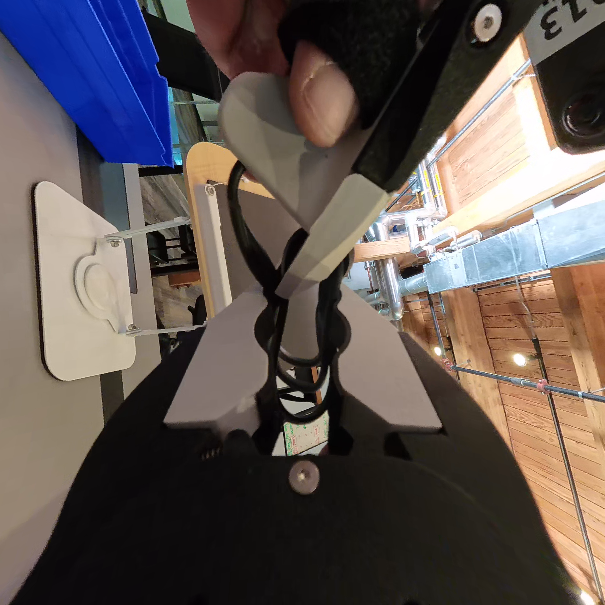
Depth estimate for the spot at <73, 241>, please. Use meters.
Estimated at 0.314 meters.
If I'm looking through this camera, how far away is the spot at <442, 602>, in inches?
Approximately 1.4 inches.
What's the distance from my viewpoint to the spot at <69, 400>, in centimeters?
27.4 centimeters, roughly.
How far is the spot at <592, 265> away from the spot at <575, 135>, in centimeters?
It's about 260.4 centimeters.
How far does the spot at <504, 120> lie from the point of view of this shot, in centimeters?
It's roughly 246.8 centimeters from the lens.
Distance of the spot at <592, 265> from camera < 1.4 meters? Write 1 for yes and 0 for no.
0
